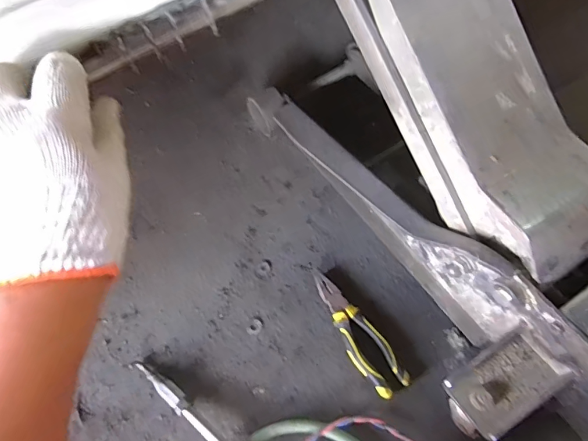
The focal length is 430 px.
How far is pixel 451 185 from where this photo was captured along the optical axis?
530 millimetres

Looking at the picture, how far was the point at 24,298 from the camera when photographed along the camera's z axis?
0.703 feet

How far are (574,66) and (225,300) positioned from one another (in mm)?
1061

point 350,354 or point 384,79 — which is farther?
point 350,354

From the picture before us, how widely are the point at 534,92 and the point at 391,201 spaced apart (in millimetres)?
215

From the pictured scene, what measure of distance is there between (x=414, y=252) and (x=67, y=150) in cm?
54.8

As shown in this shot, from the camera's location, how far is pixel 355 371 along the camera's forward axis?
624mm

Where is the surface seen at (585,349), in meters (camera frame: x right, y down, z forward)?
(0.302, 0.134, 0.452)

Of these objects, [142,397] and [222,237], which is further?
[222,237]

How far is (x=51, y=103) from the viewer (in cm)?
21.8

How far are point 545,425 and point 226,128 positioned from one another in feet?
2.310

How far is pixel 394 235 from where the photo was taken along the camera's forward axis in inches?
27.03

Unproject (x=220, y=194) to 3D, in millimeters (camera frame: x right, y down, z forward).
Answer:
(-133, -48, 775)

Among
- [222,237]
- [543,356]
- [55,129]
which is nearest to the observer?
[55,129]

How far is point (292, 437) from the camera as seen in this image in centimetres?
58.9

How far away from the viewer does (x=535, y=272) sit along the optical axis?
0.478 metres

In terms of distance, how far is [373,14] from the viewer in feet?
1.645

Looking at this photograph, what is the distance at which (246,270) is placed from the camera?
0.701m

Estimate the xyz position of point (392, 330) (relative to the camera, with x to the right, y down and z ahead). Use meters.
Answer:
(0.147, 0.163, 0.645)

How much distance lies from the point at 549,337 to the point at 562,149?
21.4 cm

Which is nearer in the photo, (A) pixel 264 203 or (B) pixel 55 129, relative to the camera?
(B) pixel 55 129

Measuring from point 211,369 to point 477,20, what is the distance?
574 mm

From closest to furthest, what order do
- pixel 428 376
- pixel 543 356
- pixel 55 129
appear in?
pixel 55 129
pixel 543 356
pixel 428 376
